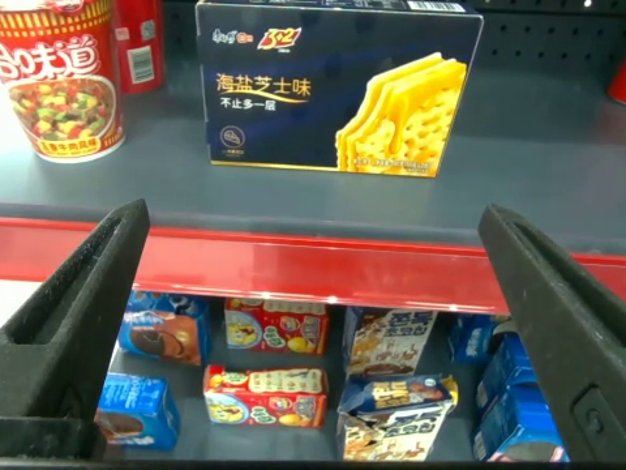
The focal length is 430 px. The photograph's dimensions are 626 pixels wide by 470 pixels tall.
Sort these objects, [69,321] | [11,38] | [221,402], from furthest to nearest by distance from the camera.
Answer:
[221,402] → [11,38] → [69,321]

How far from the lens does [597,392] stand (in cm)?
8.2

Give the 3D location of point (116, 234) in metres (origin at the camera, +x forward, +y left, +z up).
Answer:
(0.105, 0.050, 0.000)

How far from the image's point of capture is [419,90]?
0.817 feet

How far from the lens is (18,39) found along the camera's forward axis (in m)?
0.221

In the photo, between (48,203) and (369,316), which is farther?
(369,316)

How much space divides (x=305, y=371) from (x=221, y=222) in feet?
1.077

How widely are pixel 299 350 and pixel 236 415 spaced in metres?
0.130

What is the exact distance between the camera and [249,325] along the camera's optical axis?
1.924 ft

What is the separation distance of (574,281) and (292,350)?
538mm

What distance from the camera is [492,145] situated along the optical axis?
1.071 feet

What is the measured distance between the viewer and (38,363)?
0.224 ft

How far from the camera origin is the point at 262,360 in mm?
598

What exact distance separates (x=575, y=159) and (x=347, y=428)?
316 millimetres

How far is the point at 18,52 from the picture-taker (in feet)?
0.742

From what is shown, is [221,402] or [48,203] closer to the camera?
[48,203]

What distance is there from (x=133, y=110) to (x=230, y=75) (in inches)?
5.06

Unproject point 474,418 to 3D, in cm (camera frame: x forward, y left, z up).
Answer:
(57.0, -21.0, -24.0)

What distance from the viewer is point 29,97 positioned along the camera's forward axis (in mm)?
245

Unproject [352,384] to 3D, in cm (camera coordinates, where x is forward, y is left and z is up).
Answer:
(44.6, -4.1, -15.6)

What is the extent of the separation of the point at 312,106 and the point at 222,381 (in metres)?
0.364

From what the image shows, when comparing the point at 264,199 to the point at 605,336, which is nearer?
the point at 605,336

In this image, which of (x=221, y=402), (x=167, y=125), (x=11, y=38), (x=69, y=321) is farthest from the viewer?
(x=221, y=402)
